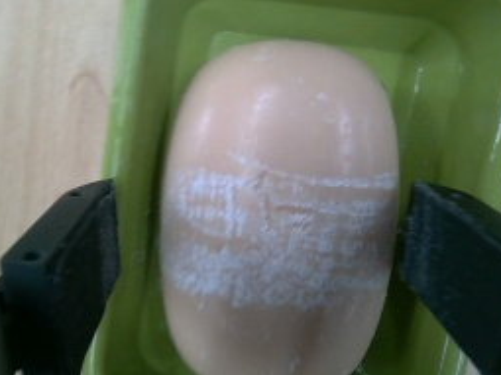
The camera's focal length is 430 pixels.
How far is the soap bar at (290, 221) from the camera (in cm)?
8.8
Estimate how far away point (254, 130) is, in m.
0.08
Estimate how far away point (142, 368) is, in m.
0.12
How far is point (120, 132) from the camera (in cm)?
10.0
